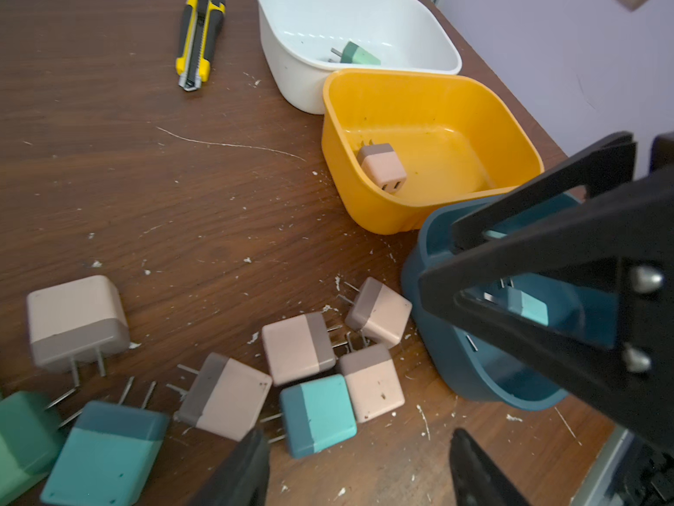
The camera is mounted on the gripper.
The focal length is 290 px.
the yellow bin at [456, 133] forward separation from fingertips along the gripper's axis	386 millimetres
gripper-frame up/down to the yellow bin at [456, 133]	up 60 millimetres
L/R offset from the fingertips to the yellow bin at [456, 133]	right 145 millimetres
